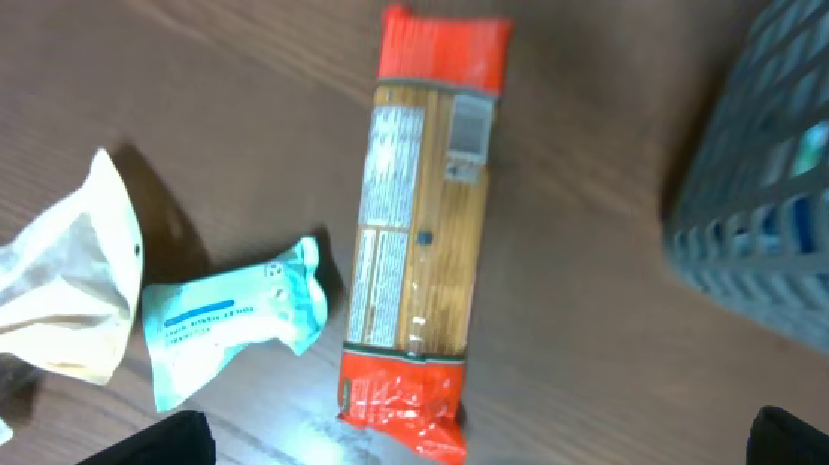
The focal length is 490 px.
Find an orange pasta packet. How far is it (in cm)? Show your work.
Pixel: (443, 52)
Edge pixels: (358, 229), (479, 242)
Apparent size = sqrt((479 - 358)^2 + (242 - 229)^2) = 122 px
Real size ≈ 8.2 cm
Depth = focal length * real size / apparent size = 490 * 8.2 / 122 = 32.9 cm
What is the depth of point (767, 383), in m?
0.361
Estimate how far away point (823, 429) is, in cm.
36.2
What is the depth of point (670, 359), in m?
0.359
